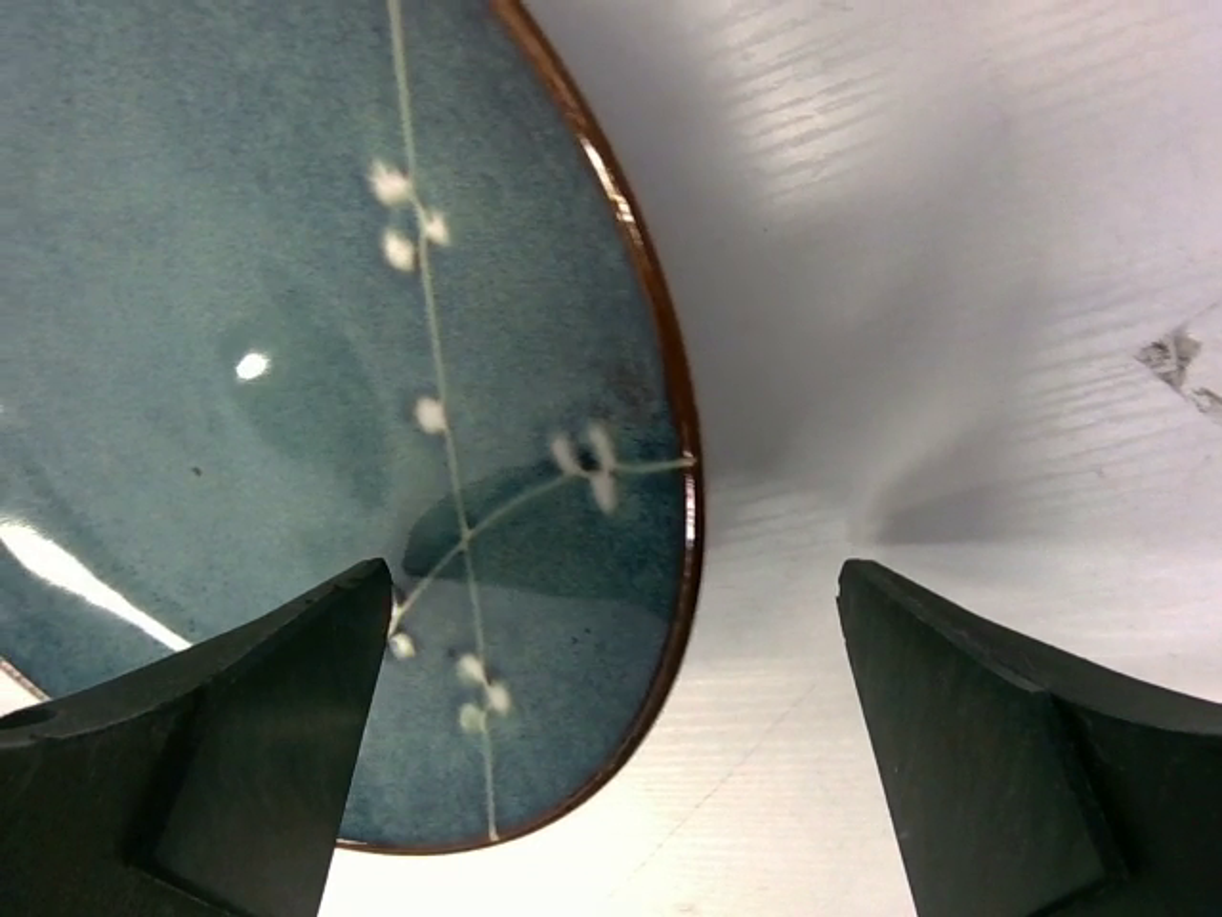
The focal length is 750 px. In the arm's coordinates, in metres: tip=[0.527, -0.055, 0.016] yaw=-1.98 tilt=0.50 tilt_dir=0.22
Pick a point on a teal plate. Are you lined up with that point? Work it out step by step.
Teal plate: pixel (337, 310)
Going straight down, the gripper lands at: (619, 565)
Gap right in the picture ≈ -0.054 m
Gap up in the picture ≈ 0.051 m
Picture right, in the arm's axes = (cos(yaw), sin(yaw)) = (cos(-1.98), sin(-1.98)) = (-0.398, -0.917)
Picture up, in the arm's axes = (-sin(yaw), cos(yaw)) = (0.917, -0.398)
Move = gap right × picture right + gap up × picture up = -0.054 × (-0.398, -0.917) + 0.051 × (0.917, -0.398) = (0.068, 0.029) m
Target = tip + move = (0.527, -0.055) + (0.068, 0.029) = (0.595, -0.026) m
Length of the move = √(0.068² + 0.029²) = 0.074 m
Lined up (within 0.02 m)? 0.074 ≥ 0.02, so no
